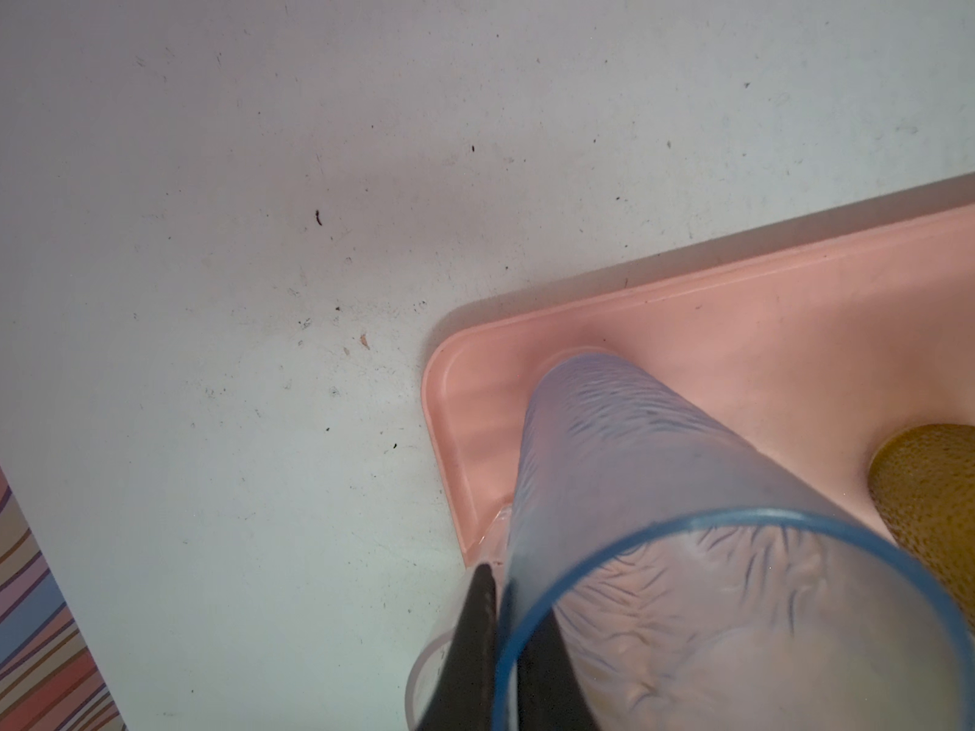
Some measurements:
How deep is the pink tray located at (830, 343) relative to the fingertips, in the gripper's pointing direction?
Roughly 10.3cm ahead of the tips.
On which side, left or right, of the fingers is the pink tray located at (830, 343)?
The answer is right.
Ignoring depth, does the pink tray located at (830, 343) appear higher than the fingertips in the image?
Yes.
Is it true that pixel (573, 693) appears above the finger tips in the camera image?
No.
